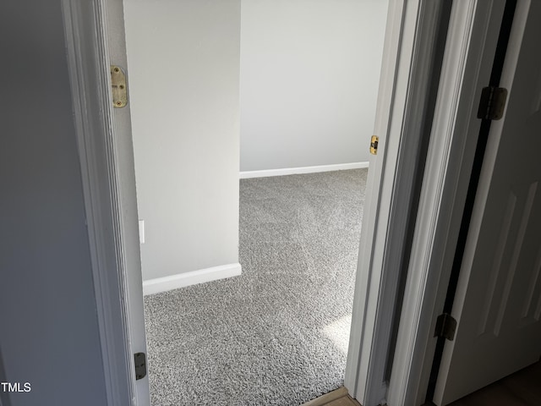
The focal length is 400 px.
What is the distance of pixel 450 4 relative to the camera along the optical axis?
1.06m

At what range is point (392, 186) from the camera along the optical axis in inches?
46.9

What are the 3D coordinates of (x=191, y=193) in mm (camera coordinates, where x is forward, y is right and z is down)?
(2098, -419, -51)

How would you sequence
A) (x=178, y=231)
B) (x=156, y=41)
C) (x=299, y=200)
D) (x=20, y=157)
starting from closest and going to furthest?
1. (x=20, y=157)
2. (x=156, y=41)
3. (x=178, y=231)
4. (x=299, y=200)

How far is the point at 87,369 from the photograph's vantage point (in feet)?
2.98

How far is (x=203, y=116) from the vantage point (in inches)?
78.3

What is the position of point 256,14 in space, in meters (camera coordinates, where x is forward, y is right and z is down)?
(3.94, -0.14, -1.87)

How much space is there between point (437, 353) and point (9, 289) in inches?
54.4

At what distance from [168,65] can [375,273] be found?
1.31m

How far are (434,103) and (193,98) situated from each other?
3.89 ft

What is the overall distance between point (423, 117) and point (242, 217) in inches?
90.1

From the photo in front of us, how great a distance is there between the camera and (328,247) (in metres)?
2.85

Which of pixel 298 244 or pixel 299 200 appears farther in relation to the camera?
pixel 299 200

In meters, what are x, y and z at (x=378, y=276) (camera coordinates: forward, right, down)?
(1.31, 0.36, 0.24)

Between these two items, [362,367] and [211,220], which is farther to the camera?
[211,220]

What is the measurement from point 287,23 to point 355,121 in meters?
1.47

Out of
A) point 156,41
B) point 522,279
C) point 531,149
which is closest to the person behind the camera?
point 531,149

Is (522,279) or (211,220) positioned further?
(211,220)

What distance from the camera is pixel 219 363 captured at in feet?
5.55

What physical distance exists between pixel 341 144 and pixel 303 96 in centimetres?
85

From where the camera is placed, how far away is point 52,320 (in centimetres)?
83

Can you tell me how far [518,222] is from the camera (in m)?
1.33

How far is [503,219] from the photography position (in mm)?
1293
